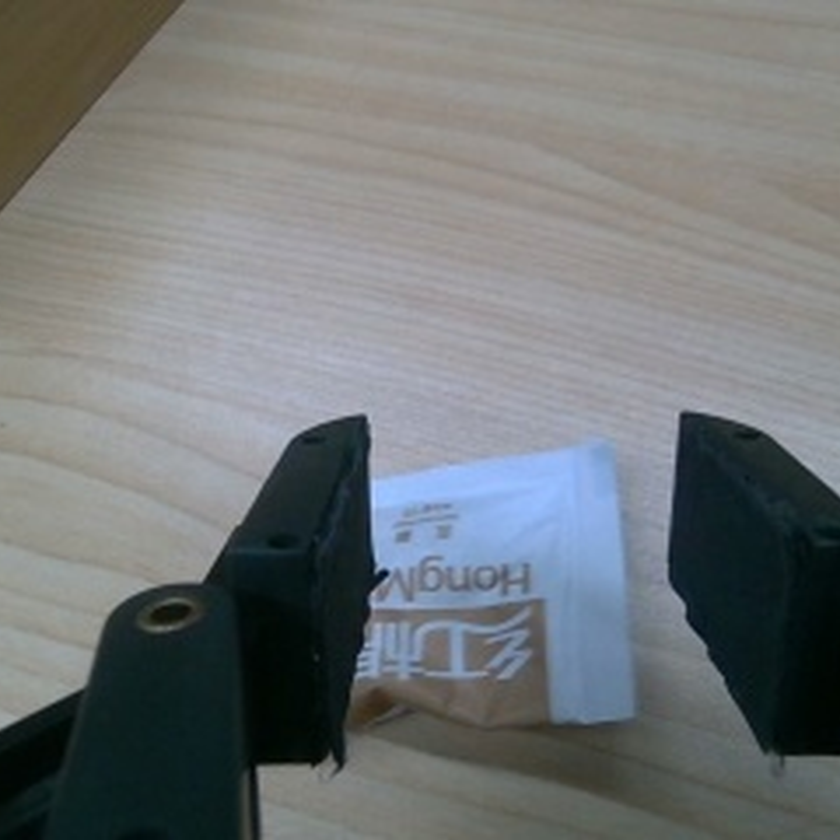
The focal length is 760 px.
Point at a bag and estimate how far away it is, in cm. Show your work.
Location: (495, 635)
Endpoints: (483, 464), (492, 726)
Size in pixels = √((492 − 483)² + (726 − 464)²) = 262 px
Physical size ≈ 5.0 cm
Depth = focal length × physical size / size in pixels = 760 × 5.0 / 262 = 14.5 cm
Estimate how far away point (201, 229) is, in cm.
19.9
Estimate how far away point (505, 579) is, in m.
0.143
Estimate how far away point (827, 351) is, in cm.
16.1
